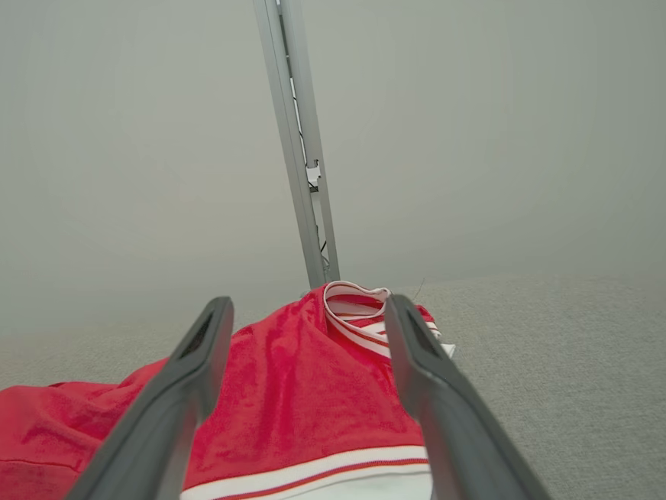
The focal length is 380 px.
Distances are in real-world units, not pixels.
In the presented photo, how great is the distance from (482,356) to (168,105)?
24.18 inches

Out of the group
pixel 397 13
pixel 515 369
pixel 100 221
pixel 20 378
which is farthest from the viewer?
pixel 100 221

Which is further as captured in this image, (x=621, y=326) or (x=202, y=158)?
(x=202, y=158)

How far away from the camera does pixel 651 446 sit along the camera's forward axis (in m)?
0.228

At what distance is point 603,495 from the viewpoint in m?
0.205

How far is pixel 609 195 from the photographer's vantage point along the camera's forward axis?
0.678 meters

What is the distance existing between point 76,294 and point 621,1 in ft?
3.652

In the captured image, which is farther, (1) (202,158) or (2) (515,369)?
(1) (202,158)

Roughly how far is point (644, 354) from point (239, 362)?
12.30 inches

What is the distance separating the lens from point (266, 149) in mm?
662

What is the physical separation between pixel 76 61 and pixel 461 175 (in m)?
0.695

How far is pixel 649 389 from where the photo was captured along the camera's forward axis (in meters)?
0.270

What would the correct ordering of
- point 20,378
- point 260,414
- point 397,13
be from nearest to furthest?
point 260,414 < point 20,378 < point 397,13

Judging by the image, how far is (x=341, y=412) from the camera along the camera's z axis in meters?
0.249

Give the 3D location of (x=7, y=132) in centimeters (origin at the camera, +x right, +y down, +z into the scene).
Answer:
(-61.0, -22.0, 64.5)

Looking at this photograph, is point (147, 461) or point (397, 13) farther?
point (397, 13)

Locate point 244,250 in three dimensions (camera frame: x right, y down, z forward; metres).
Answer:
(-0.175, 0.002, 0.737)

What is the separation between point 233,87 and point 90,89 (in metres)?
0.256

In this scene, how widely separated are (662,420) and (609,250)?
0.569 m

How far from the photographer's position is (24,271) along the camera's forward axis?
2.493 ft

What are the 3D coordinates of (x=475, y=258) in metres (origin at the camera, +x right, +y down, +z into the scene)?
(0.271, 0.016, 0.743)

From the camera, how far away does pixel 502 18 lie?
1.903ft

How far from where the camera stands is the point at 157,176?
0.680 meters
